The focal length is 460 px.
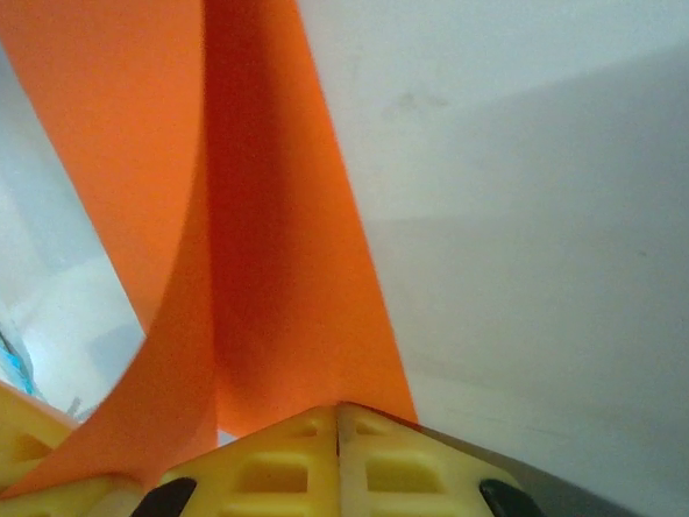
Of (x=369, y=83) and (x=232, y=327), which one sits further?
(x=232, y=327)

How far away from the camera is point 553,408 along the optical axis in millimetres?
63

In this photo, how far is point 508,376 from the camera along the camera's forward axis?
0.214 feet

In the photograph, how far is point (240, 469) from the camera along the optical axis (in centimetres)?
6.8

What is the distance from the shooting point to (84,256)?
160 mm

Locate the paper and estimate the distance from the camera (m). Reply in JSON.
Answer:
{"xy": [277, 254], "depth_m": 0.084}

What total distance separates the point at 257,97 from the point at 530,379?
0.058 meters

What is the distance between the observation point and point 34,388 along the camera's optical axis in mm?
378

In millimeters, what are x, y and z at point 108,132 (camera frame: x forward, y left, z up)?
(110, 58, 31)

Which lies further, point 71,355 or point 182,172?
point 71,355

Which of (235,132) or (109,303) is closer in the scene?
(235,132)

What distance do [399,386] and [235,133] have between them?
52mm

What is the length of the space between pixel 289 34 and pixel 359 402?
65 mm

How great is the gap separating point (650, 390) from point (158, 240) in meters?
0.108

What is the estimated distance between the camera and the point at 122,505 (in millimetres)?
78

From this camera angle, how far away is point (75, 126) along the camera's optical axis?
0.120m

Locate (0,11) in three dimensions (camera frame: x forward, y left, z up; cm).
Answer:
(11.9, 9.2, 6.6)

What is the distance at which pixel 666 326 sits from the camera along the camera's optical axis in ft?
0.162
